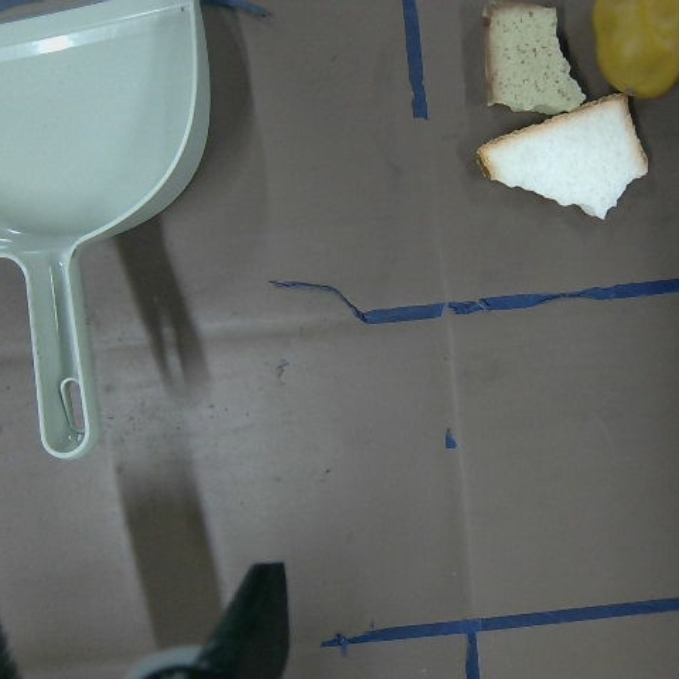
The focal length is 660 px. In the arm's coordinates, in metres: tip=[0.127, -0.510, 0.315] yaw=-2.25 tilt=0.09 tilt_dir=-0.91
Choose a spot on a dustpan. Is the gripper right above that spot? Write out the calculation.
Dustpan: at (95, 91)
Spot straight below the gripper: (445, 407)
Error right in the image ~ -0.237 m
Error up in the image ~ 0.225 m
Image right, in the arm's axes = (cos(yaw), sin(yaw)) = (cos(-2.25), sin(-2.25)) = (-0.628, -0.778)
Image up, in the arm's axes = (-sin(yaw), cos(yaw)) = (0.778, -0.628)
Move = error right * image right + error up * image up = -0.237 * (-0.628, -0.778) + 0.225 * (0.778, -0.628) = (0.324, 0.043) m
Target = tip + move = (0.127, -0.510) + (0.324, 0.043) = (0.451, -0.467) m
Distance to move = sqrt(0.324**2 + 0.043**2) = 0.327 m
Lined up (within 0.02 m)? 0.327 >= 0.02, so no
